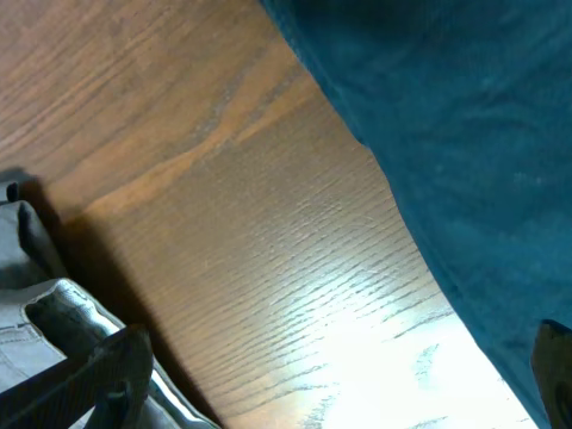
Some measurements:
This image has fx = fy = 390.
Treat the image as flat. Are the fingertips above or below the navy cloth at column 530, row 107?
Below
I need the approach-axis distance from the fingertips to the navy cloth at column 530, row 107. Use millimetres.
154 millimetres
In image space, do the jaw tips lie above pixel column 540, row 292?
No
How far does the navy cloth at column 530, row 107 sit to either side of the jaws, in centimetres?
Right 10.9 centimetres
